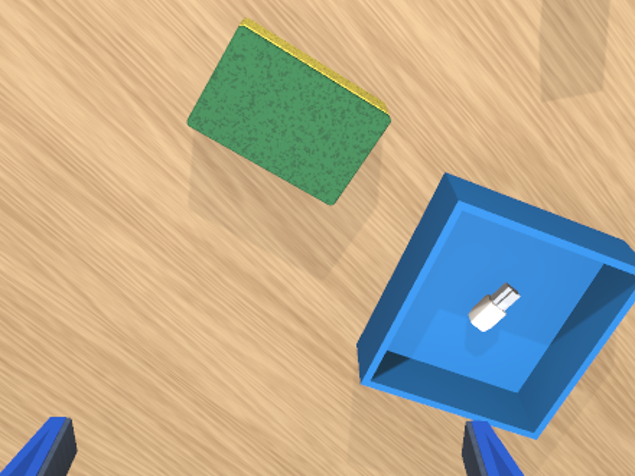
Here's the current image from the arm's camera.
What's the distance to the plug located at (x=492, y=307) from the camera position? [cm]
45.2
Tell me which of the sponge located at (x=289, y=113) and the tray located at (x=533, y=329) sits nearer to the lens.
sponge
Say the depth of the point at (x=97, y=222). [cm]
44.1
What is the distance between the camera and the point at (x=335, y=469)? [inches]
21.3
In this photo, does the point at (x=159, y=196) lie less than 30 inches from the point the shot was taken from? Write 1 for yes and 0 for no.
1
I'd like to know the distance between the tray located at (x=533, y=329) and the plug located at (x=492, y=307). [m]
0.047
